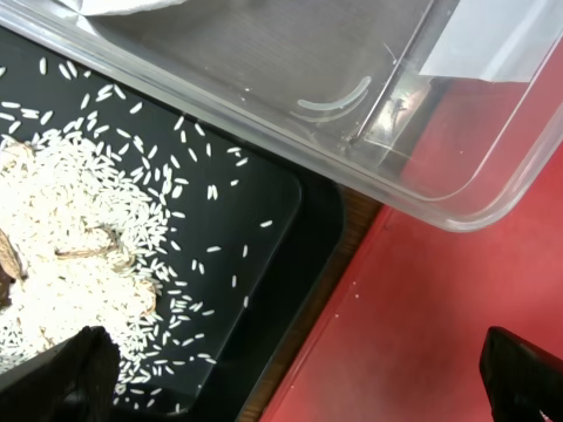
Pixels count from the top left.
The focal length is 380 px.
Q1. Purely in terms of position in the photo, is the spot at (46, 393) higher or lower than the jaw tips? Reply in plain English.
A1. In the photo, the spot at (46, 393) appears lower than the jaw tips.

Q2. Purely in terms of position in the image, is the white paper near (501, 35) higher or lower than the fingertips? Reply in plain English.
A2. The white paper near (501, 35) is higher in the image.

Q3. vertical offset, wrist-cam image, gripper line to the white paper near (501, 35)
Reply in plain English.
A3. Roughly 7.0 cm up.

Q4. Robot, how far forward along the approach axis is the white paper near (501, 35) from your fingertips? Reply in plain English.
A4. About 7.8 cm, forward only.

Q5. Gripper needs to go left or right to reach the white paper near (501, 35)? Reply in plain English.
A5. Right, as far as I can tell.

